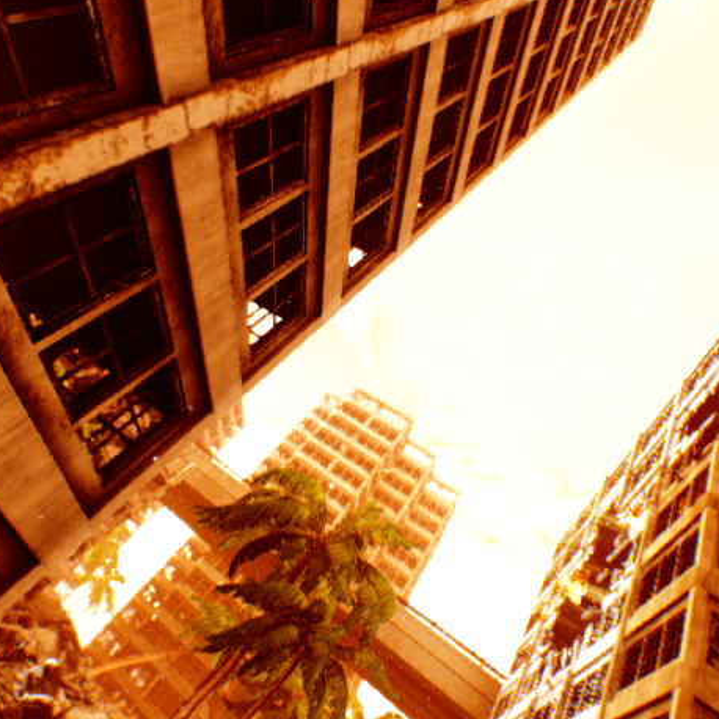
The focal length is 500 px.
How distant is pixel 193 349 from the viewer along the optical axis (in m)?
7.27

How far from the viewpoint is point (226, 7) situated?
7.27 m

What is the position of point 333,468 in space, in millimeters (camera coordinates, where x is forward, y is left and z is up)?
(69334, 3777, -14223)

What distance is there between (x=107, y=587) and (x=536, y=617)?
3658 centimetres

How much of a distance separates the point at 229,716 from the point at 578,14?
47.2 meters

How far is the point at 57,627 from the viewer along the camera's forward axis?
35870 millimetres

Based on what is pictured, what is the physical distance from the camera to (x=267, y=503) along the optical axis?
16796mm

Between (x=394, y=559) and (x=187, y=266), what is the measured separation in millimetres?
72244

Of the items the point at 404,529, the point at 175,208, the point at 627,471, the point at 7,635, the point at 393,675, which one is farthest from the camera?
the point at 404,529

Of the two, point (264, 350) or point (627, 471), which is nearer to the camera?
point (264, 350)

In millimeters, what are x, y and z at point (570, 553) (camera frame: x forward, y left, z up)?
(37386, -14371, -13080)

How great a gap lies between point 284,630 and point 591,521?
84.3 ft

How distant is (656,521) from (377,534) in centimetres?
1249

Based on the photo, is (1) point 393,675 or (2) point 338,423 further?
(2) point 338,423

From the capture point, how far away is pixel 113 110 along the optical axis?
4.40 meters

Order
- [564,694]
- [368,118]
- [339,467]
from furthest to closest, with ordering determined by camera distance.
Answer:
1. [339,467]
2. [564,694]
3. [368,118]

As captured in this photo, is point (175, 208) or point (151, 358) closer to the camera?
point (175, 208)

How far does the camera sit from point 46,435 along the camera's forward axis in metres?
5.70

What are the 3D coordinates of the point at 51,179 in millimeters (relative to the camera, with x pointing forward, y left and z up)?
(4041, 2678, 1559)

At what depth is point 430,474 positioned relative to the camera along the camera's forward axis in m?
81.2

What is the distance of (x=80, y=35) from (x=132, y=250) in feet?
9.76

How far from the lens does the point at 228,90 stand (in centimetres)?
518

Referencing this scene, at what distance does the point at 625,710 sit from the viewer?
16635 mm
